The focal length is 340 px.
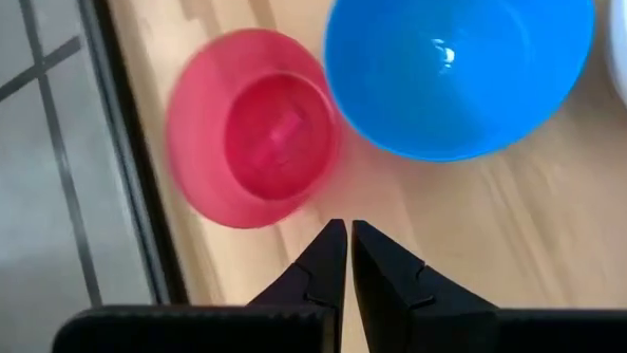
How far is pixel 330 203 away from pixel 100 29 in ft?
0.854

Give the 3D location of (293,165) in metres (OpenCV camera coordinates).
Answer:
(-0.014, -0.008, 0.251)

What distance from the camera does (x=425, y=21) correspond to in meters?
0.212

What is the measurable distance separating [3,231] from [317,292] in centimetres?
232.9

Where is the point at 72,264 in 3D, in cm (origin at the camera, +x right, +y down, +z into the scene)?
(-109.3, 40.0, 154.6)

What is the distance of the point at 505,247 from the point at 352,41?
156mm

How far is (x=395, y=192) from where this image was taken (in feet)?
0.767

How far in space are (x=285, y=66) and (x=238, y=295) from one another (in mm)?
186

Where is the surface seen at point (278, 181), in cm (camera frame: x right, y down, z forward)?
(-2.6, 0.4, 25.4)

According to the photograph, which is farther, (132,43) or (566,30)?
(132,43)

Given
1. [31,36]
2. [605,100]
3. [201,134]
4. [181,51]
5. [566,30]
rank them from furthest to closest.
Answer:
[31,36], [181,51], [201,134], [605,100], [566,30]

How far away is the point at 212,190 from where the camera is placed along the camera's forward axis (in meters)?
0.252

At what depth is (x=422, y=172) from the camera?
0.227 m

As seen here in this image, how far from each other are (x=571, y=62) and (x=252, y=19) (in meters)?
0.226

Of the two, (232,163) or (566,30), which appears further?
(232,163)

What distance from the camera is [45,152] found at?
161.6 centimetres

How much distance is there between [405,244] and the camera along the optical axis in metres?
0.230

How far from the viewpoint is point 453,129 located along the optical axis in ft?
0.670

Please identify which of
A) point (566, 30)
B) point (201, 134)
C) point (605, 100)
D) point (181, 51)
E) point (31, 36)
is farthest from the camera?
point (31, 36)

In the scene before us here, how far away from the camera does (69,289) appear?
1.549 metres

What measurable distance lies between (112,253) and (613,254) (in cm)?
157.1

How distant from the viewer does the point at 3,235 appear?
1751mm

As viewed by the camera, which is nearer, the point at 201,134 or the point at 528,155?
the point at 528,155
